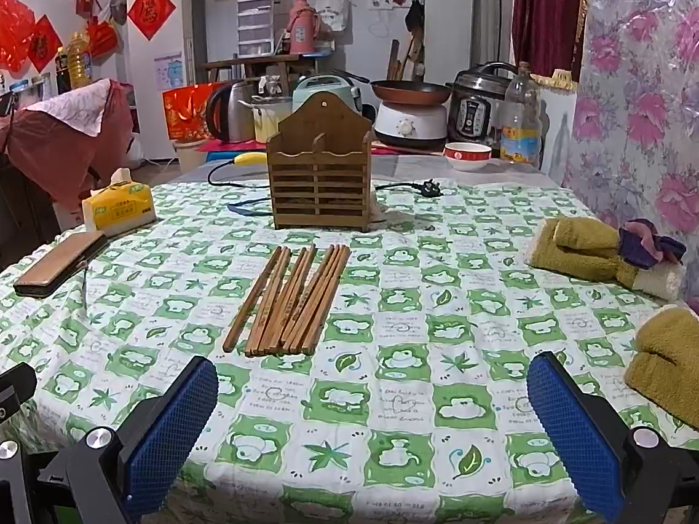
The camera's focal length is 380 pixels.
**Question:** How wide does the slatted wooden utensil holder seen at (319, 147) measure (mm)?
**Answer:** About 144 mm

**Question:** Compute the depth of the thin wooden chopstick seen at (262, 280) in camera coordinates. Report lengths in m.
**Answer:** About 0.408 m

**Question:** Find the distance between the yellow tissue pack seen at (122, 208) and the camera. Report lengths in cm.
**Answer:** About 51.7 cm

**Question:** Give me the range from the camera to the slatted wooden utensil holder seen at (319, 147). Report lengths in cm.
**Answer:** About 51.6 cm

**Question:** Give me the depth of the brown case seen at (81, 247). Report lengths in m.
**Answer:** About 0.427 m

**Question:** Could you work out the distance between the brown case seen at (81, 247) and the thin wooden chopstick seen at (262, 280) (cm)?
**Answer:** About 30.1 cm

